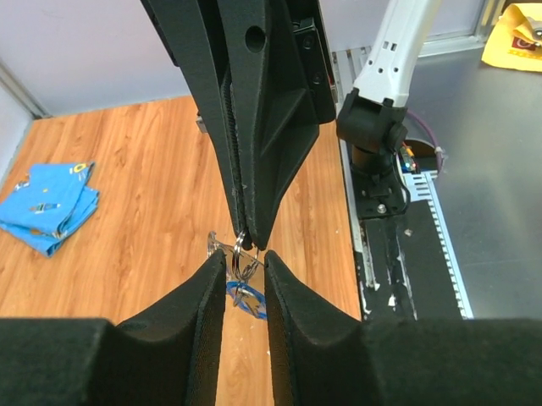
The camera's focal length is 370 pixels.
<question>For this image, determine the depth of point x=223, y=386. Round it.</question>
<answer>47 cm</answer>
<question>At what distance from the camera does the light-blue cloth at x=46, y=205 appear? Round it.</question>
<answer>66 cm</answer>
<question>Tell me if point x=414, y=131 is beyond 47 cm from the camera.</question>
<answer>yes</answer>
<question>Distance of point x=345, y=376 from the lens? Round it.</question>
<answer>4 cm</answer>
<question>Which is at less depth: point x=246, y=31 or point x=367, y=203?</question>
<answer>point x=246, y=31</answer>
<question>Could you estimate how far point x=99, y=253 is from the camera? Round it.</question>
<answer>61 cm</answer>
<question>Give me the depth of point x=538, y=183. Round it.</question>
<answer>55 cm</answer>
